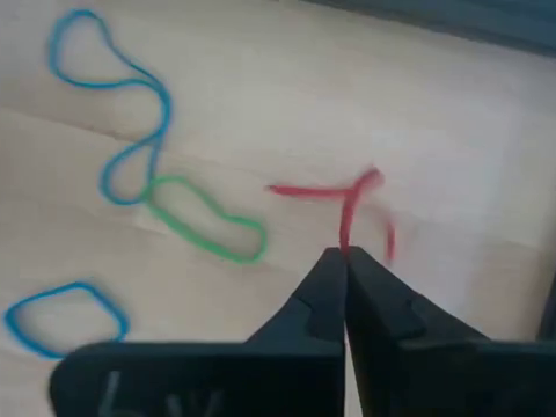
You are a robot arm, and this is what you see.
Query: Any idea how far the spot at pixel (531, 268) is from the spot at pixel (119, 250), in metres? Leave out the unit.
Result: 0.231
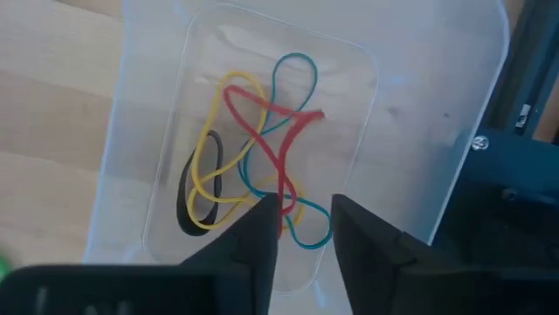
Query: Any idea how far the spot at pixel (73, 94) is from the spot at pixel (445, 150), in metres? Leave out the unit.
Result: 0.235
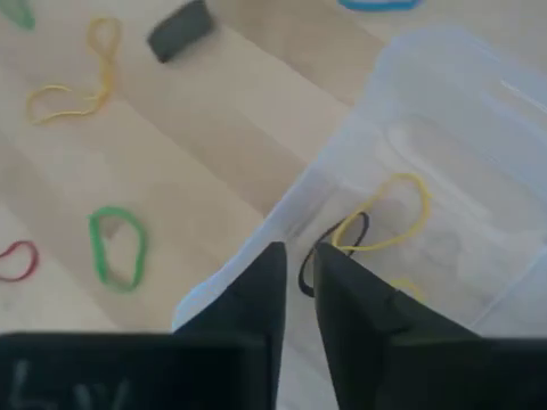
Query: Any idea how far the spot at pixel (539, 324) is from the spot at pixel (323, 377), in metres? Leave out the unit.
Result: 0.129
